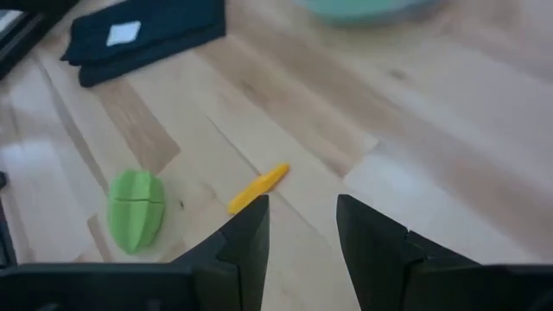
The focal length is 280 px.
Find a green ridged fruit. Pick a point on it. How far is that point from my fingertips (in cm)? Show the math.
Where the fingertips would meet: at (305, 205), depth ~ 10.9 cm
Green ridged fruit: at (136, 197), depth ~ 25.4 cm
Forward = object depth - fingertip depth = 25.4 - 10.9 = 14.5 cm
Right of the fingertips ~ -13.9 cm
Down from the fingertips ~ 1.8 cm
Distance = sqrt(forward**2 + right**2 + down**2) = sqrt(14.5**2 + (-13.9)**2 + 1.8**2) = 20.2 cm
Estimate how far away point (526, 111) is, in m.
0.20
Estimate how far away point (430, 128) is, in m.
0.22
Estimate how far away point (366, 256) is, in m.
0.08
